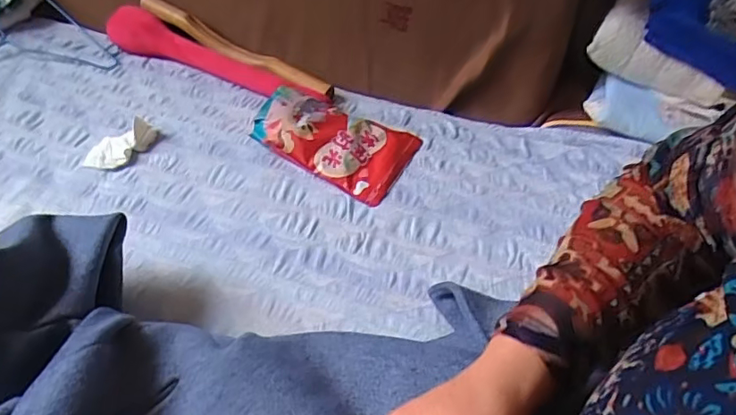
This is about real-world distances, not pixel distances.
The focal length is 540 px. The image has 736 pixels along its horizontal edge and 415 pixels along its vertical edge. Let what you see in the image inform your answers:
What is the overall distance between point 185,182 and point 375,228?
0.910 ft

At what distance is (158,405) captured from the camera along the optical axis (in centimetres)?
43.2

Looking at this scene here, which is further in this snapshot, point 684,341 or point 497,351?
point 497,351

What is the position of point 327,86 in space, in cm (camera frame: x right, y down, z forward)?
(-6.3, -18.6, 82.8)

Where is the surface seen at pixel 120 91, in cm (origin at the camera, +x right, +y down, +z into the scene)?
(-41.5, -19.4, 87.4)

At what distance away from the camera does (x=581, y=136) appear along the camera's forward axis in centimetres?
75.7

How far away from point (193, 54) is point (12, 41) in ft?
1.242

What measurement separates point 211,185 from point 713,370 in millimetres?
613

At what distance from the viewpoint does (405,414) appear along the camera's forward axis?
12.63 inches

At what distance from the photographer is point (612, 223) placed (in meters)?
0.377

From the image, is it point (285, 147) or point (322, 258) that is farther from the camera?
point (285, 147)

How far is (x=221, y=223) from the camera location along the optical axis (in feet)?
2.204

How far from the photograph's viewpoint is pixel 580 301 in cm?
34.7

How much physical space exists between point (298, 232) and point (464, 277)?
0.202 metres

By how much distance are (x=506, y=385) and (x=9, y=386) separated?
1.281 feet

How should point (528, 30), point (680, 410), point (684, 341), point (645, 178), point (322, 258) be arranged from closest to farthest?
point (680, 410)
point (684, 341)
point (645, 178)
point (322, 258)
point (528, 30)

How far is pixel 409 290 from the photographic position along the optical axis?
59.6cm

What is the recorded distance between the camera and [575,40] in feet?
2.450

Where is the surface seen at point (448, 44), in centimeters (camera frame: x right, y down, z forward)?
(11.5, -23.5, 79.3)

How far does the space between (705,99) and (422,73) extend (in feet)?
1.191

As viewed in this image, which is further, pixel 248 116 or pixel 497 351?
pixel 248 116

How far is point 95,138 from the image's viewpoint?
793 mm

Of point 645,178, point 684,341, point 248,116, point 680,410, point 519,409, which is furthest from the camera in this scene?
point 248,116
